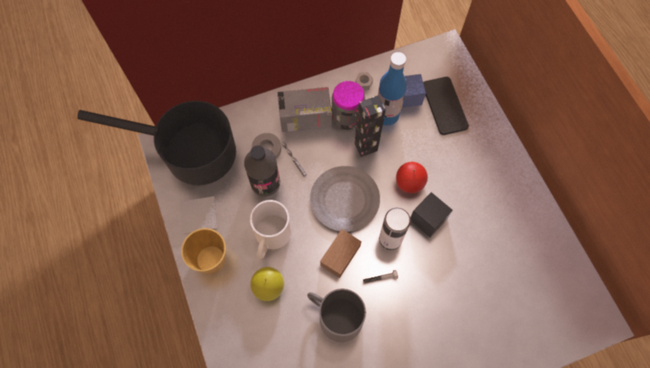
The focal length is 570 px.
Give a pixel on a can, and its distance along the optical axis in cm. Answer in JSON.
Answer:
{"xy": [394, 228], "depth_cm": 111.7}

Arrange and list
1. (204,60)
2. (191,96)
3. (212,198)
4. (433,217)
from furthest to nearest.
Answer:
(191,96) > (204,60) > (212,198) > (433,217)

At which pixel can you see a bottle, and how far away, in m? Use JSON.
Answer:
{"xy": [393, 89], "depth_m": 1.217}

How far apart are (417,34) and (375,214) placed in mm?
1479

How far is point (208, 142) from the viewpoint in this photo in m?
1.33

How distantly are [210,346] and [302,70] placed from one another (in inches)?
40.80

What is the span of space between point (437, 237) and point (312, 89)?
44.1 centimetres

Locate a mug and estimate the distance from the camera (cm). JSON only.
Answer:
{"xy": [270, 224], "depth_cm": 125.7}

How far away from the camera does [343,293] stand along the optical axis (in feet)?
3.73

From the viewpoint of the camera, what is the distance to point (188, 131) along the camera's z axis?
134.6cm

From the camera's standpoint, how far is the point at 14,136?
231.2 centimetres

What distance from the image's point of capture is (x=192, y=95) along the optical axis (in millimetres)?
1788

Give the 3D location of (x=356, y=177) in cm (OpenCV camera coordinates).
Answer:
(7.3, -1.5, 129.3)

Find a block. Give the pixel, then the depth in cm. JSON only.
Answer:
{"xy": [431, 214], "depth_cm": 120.5}

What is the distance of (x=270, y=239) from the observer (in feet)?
3.84

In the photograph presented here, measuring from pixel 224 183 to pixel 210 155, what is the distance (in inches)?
3.15

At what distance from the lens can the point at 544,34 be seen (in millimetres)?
1159

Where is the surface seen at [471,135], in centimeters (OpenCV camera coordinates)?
(34.8, -11.6, 134.6)

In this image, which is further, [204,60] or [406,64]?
[204,60]

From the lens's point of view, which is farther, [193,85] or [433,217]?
[193,85]

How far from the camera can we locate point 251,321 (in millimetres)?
1180
